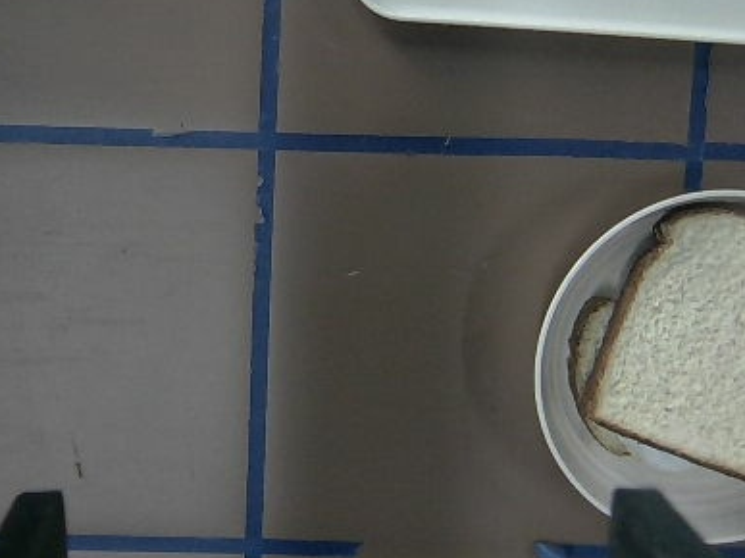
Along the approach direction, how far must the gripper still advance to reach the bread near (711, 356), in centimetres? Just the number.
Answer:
30.9
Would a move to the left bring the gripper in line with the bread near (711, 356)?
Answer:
no
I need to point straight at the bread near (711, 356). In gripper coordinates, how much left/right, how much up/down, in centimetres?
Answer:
right 22.4 / down 6.5
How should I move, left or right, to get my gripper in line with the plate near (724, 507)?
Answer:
right
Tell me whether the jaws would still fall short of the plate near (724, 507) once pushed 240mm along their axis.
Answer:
yes
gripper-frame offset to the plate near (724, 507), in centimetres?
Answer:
right 25.0 / down 16.1 / forward 33.5
